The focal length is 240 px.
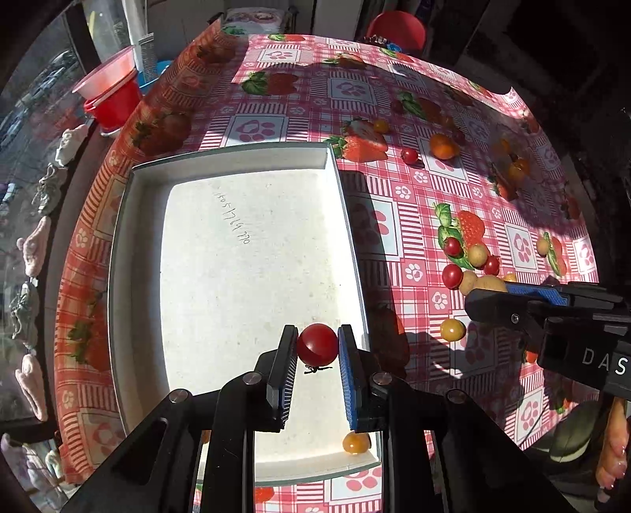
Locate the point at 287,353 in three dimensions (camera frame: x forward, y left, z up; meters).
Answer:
(0.094, 0.012, -0.034)

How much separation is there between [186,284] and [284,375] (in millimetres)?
153

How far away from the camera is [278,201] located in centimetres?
22.4

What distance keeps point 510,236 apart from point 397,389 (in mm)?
322

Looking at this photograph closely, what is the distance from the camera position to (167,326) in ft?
0.586

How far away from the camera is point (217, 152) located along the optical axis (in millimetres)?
198

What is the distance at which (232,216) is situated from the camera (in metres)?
0.214

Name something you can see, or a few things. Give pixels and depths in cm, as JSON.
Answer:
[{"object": "red cherry tomato", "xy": [318, 344], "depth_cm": 10.9}, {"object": "white tray", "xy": [138, 253], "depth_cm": 18.7}]

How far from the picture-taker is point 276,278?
0.669ft

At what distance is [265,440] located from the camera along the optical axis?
165mm

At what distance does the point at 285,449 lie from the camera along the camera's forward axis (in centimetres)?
16.5

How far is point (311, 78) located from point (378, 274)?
0.326m

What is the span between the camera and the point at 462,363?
207mm

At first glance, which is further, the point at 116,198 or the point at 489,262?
the point at 489,262

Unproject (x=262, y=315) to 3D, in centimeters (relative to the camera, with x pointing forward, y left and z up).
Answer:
(19.4, 4.5, -3.8)

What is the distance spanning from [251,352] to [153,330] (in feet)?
0.305

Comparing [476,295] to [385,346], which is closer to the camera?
[476,295]

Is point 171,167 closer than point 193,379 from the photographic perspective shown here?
No
